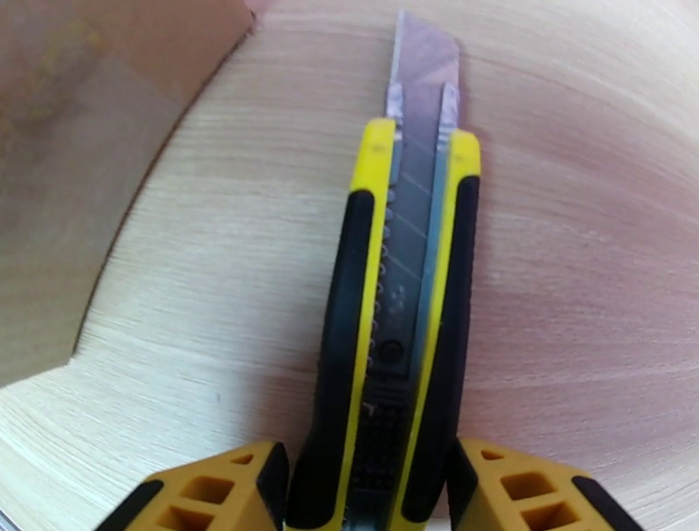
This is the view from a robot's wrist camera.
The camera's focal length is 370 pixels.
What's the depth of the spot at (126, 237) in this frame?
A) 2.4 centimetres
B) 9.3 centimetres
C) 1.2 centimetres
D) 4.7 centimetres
B
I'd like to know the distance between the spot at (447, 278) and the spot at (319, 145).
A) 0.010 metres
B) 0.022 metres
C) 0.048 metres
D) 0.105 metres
C
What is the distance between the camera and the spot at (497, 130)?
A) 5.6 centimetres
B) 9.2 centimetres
B
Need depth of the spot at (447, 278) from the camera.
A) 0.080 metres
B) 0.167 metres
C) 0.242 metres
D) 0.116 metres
A
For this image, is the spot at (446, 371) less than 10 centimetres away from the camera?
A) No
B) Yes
B
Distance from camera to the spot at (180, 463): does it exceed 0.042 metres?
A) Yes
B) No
A
